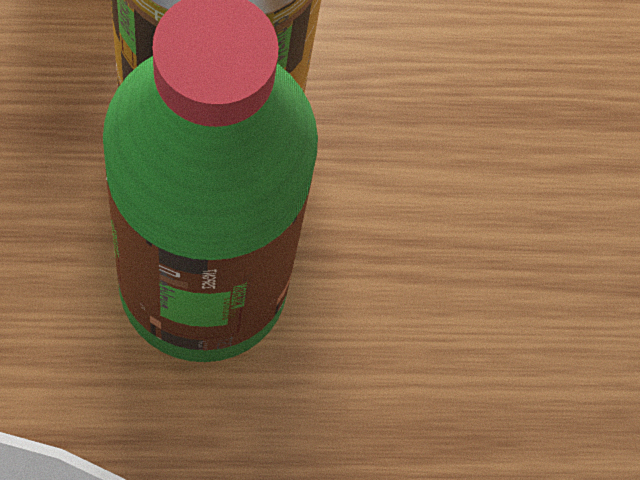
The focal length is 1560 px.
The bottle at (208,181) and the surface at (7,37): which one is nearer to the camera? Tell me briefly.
Looks like the bottle at (208,181).
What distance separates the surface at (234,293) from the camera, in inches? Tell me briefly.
Roughly 18.1 in from the viewpoint.
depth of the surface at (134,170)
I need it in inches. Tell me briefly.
16.0 in or so.
